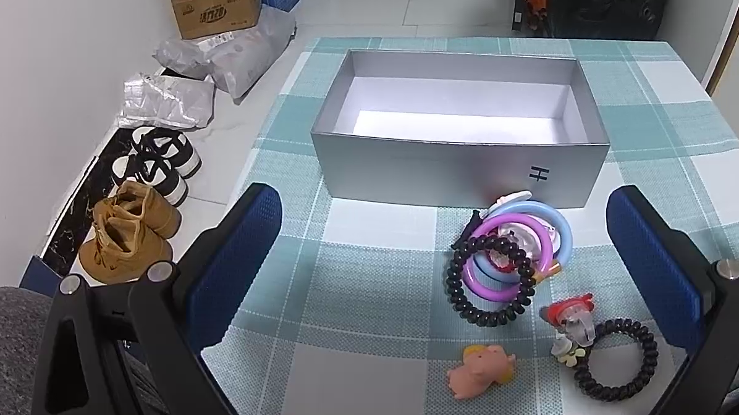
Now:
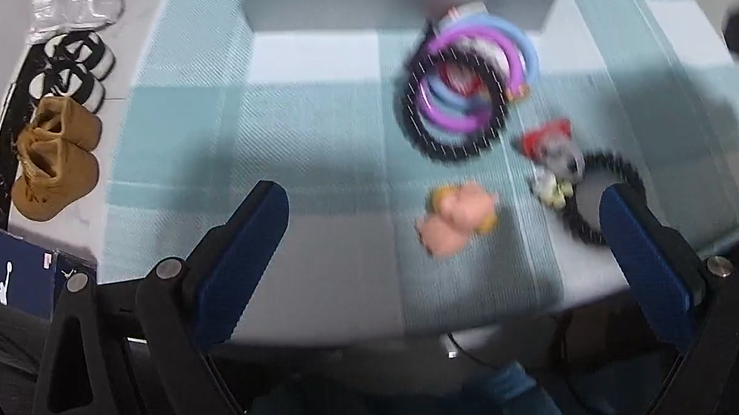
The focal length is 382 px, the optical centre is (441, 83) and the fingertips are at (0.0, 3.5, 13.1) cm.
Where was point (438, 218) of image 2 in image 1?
[464, 369]
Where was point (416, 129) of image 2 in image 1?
[458, 297]
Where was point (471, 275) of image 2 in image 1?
[485, 414]
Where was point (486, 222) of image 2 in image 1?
[503, 375]
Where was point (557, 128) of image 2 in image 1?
[580, 300]
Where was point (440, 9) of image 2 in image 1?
[490, 193]
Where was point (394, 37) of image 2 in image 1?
[450, 213]
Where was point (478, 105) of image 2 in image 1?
[513, 280]
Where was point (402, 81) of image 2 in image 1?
[450, 255]
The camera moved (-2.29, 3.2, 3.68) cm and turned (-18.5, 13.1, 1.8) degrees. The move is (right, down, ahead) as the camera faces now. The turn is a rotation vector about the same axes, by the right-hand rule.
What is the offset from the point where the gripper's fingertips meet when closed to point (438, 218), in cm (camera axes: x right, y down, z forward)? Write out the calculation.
In image 1: (464, 369)
Lens distortion: too large to triangulate
Depth ≈ 14.6 cm
Right of the camera ≈ -0.2 cm
Down from the camera ≈ 5.4 cm
From the fingertips = (right, down, depth) - fingertips = (-0.2, 5.4, 14.6) - (0.0, 3.5, 13.1) = (-0.2, 1.9, 1.5) cm
Between the fingers? no
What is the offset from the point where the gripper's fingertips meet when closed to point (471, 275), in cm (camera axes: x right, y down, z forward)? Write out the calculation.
In image 1: (485, 414)
Lens distortion: too large to triangulate
Depth ≈ 14.5 cm
Right of the camera ≈ 1.2 cm
Down from the camera ≈ 8.0 cm
From the fingertips = (right, down, depth) - fingertips = (1.2, 8.0, 14.5) - (0.0, 3.5, 13.1) = (1.2, 4.5, 1.4) cm
Between the fingers? no
